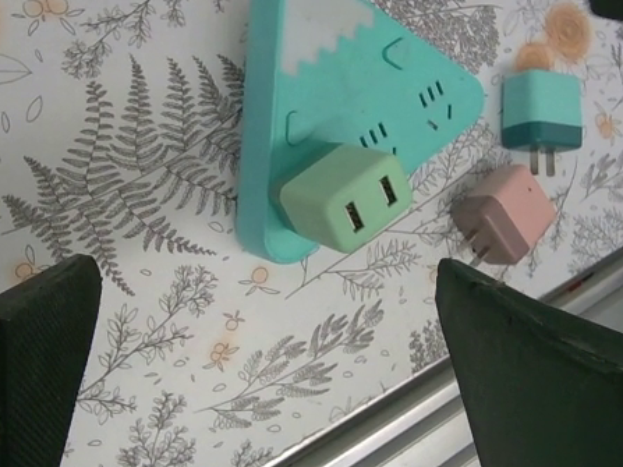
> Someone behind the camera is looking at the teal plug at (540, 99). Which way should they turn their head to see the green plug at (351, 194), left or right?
left
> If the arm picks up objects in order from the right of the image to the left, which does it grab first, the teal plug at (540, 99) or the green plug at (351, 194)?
the teal plug
